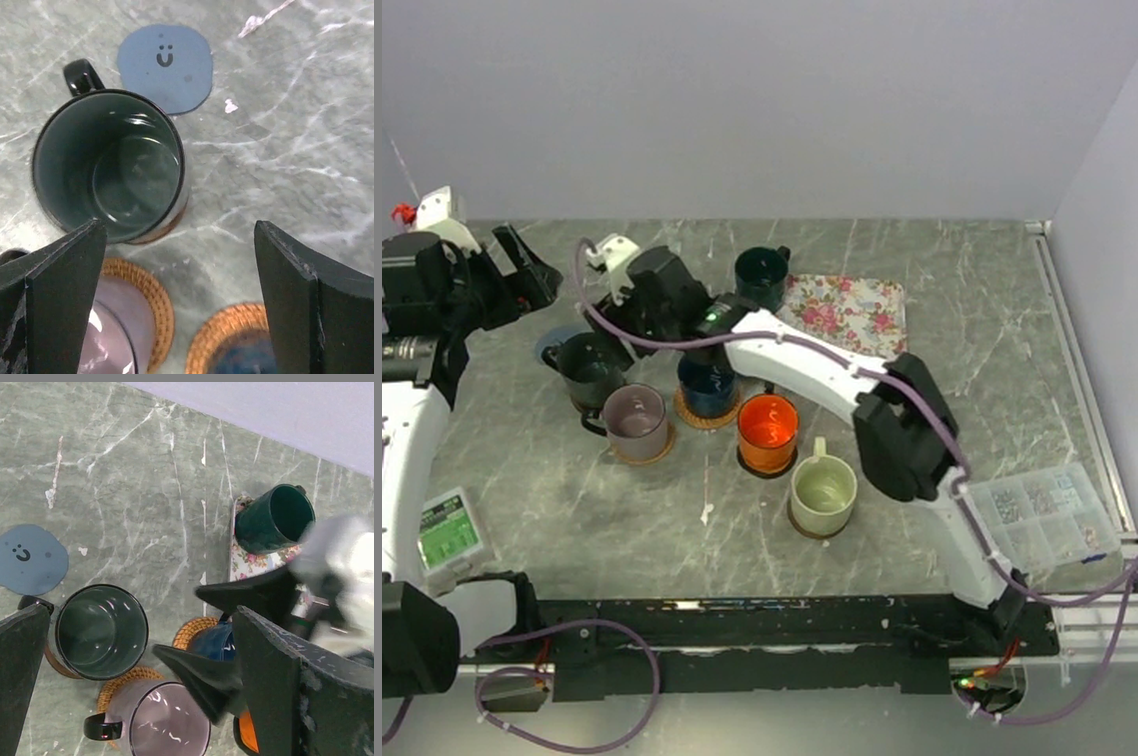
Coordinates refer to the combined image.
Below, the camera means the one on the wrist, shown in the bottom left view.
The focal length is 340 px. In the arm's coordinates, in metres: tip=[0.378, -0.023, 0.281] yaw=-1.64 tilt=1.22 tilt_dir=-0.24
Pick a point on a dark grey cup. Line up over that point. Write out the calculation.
Dark grey cup: at (101, 631)
Spot straight below the gripper: (46, 646)
Gap right in the picture ≈ 0.060 m
Gap up in the picture ≈ 0.019 m
Picture right, in the arm's axes = (cos(yaw), sin(yaw)) = (cos(-1.64), sin(-1.64)) = (-0.069, -0.998)
Picture up, in the arm's axes = (-sin(yaw), cos(yaw)) = (0.998, -0.069)
Move = gap right · picture right + gap up · picture up = 0.060 · (-0.069, -0.998) + 0.019 · (0.998, -0.069) = (0.015, -0.061) m
New position = tip + move = (0.378, -0.023) + (0.015, -0.061) = (0.393, -0.084) m
Length of the move = √(0.015² + (-0.061)²) = 0.063 m
Already lined up (within 0.02 m)? 0.063 ≥ 0.02, so no
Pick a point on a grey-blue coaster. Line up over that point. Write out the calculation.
Grey-blue coaster: at (27, 559)
Spot straight below the gripper: (46, 646)
Gap right in the picture ≈ -0.033 m
Gap up in the picture ≈ 0.097 m
Picture right, in the arm's axes = (cos(yaw), sin(yaw)) = (cos(-1.64), sin(-1.64)) = (-0.069, -0.998)
Picture up, in the arm's axes = (-sin(yaw), cos(yaw)) = (0.998, -0.069)
Move = gap right · picture right + gap up · picture up = -0.033 · (-0.069, -0.998) + 0.097 · (0.998, -0.069) = (0.099, 0.026) m
New position = tip + move = (0.378, -0.023) + (0.099, 0.026) = (0.477, 0.003) m
Length of the move = √(0.099² + 0.026²) = 0.102 m
Already lined up (within 0.02 m)? 0.102 ≥ 0.02, so no
